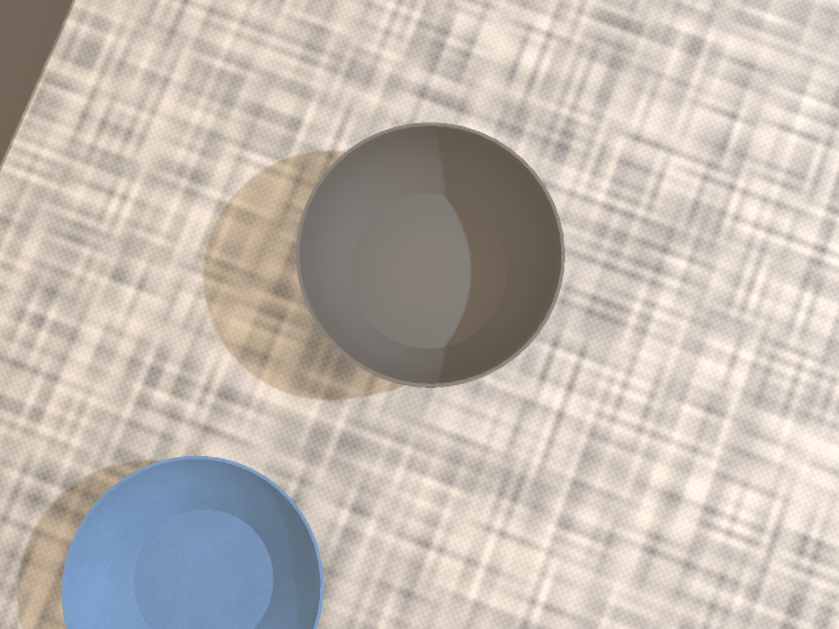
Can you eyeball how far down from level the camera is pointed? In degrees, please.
83
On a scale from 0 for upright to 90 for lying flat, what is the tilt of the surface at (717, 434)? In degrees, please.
90
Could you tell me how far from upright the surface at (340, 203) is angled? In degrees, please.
27
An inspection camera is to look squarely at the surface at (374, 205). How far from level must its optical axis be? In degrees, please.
43
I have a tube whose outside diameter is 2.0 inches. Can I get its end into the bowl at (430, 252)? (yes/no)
Yes.
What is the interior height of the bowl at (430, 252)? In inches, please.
1.3
